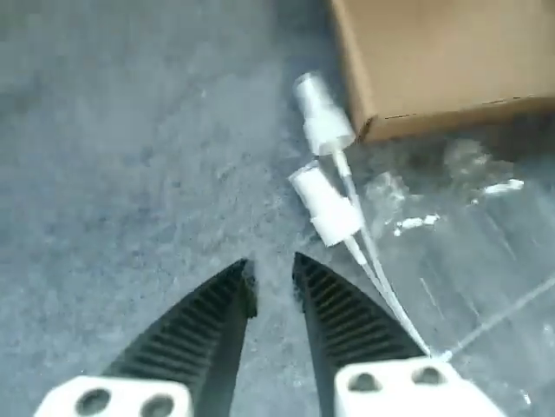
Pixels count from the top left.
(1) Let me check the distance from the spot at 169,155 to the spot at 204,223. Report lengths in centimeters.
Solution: Around 4.4cm
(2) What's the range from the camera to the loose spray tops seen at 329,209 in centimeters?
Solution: Around 19.4cm
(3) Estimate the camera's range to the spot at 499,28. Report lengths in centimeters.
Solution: Around 21.2cm
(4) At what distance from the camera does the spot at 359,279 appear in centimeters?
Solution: Around 20.7cm
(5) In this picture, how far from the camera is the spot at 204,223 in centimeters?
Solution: Around 21.6cm
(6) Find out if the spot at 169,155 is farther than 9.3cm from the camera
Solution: Yes
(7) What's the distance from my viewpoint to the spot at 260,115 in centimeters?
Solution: Around 22.0cm
